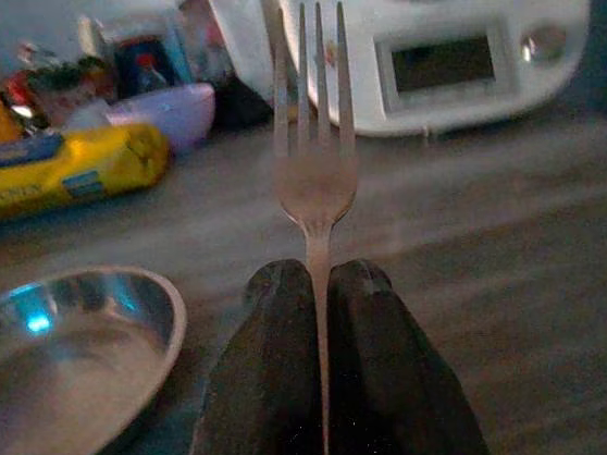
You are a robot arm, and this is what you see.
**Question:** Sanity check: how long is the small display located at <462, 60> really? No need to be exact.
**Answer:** 87 mm

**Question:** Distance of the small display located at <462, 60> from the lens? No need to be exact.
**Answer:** 403 mm

